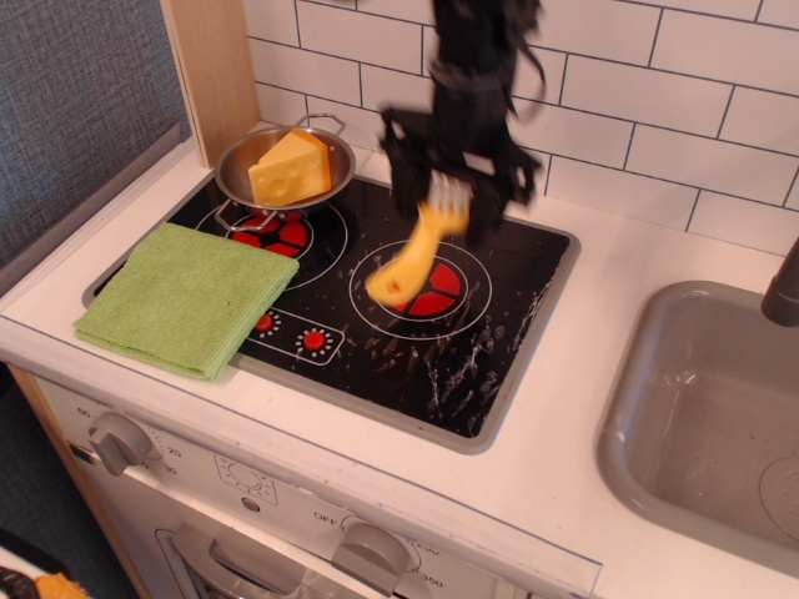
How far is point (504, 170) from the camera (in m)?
0.427
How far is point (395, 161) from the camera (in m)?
0.451
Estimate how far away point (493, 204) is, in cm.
43.0
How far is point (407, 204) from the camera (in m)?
0.472
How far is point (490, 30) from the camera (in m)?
0.370
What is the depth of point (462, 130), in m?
0.413
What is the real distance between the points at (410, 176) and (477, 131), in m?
0.057
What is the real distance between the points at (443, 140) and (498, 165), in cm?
3.4
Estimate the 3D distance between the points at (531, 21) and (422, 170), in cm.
11.5
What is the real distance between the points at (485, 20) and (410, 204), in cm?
13.8
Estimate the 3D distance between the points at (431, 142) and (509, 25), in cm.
10.5
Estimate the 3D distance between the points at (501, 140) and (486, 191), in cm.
3.0
